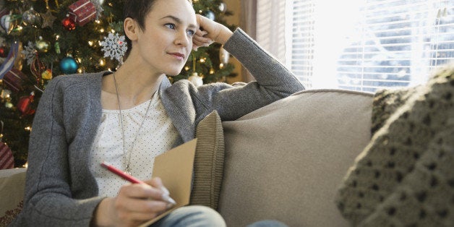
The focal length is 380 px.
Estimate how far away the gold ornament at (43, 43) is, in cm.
222.3
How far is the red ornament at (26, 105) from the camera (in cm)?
229.9
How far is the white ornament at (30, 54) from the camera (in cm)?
229.3
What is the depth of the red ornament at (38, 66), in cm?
235.7
